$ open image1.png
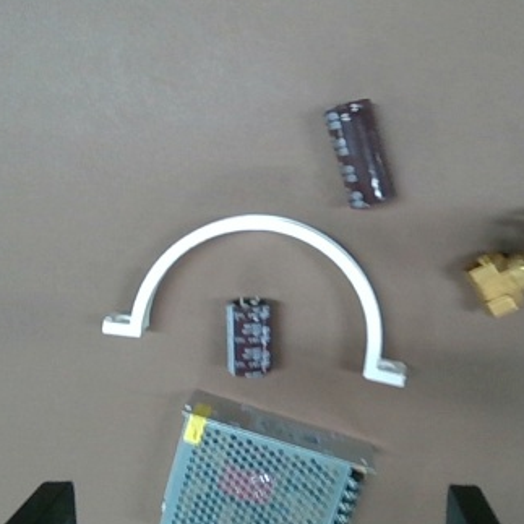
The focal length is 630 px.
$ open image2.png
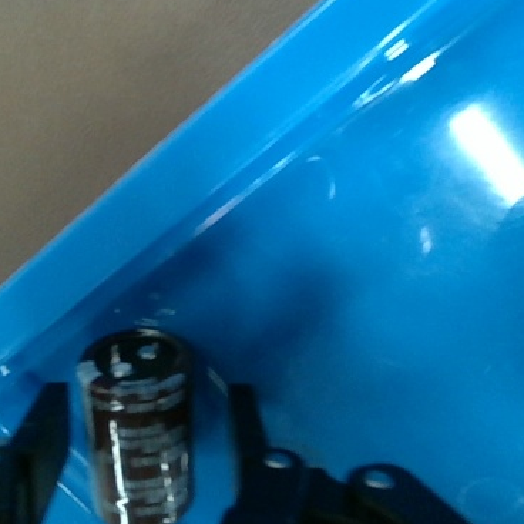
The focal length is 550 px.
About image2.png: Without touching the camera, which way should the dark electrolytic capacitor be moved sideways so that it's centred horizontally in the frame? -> Right.
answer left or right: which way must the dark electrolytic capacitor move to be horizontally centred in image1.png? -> Left.
